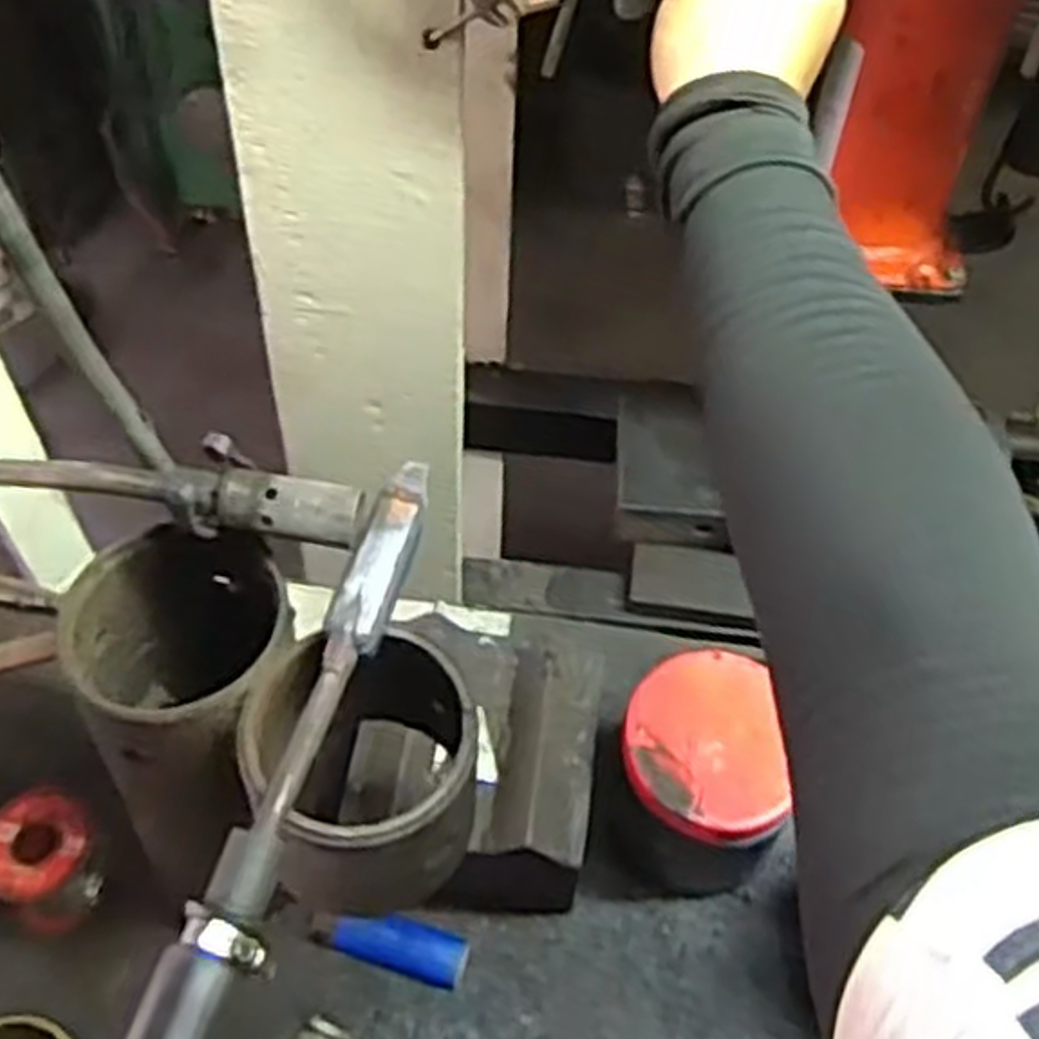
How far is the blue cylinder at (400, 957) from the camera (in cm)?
59.3
